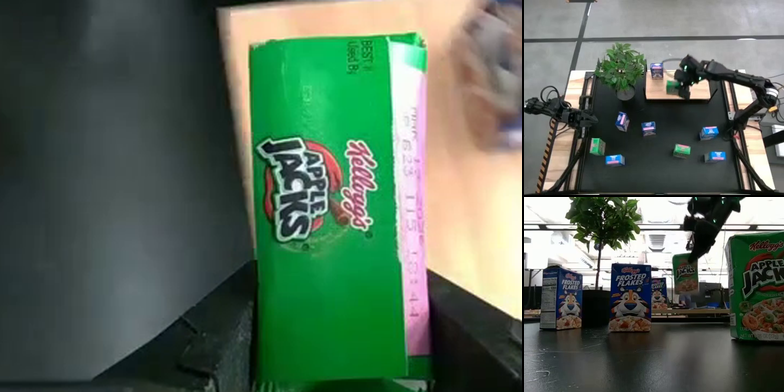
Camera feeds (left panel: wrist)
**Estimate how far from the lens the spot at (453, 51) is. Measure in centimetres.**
Roughly 27.5 centimeters

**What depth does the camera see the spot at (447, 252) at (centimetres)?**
Roughly 25.2 centimeters

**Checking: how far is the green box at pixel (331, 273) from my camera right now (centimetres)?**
Roughly 8.1 centimeters

